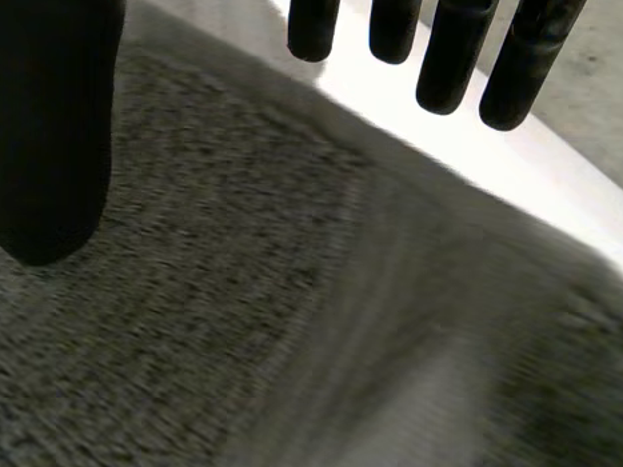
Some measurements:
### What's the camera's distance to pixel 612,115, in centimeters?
52.2 cm

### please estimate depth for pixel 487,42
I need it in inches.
22.6 in

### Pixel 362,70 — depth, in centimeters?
44.6 cm

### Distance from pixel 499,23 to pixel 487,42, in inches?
0.9 in

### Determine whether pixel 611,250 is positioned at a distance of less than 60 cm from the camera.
yes

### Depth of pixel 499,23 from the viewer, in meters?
0.563 m

